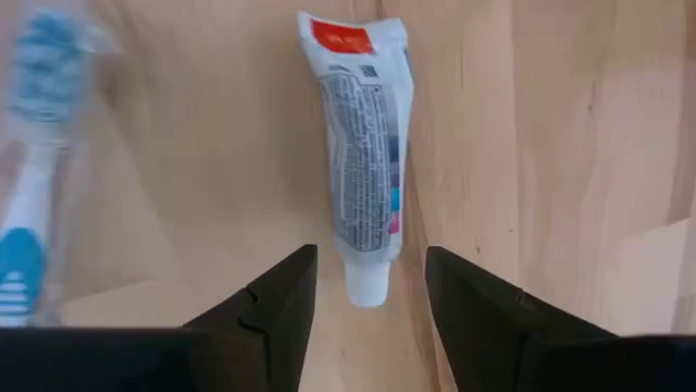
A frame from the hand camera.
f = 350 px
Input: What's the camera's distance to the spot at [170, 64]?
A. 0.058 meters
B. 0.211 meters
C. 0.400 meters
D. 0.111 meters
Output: D
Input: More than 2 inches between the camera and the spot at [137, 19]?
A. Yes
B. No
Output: A
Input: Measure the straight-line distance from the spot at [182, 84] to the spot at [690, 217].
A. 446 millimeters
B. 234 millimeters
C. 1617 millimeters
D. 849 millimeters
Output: B
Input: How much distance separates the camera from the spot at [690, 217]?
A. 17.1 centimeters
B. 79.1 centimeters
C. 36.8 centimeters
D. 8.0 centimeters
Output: A
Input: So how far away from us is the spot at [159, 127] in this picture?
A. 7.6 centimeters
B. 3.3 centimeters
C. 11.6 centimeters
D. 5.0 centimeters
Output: C
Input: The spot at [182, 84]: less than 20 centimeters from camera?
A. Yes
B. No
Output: A
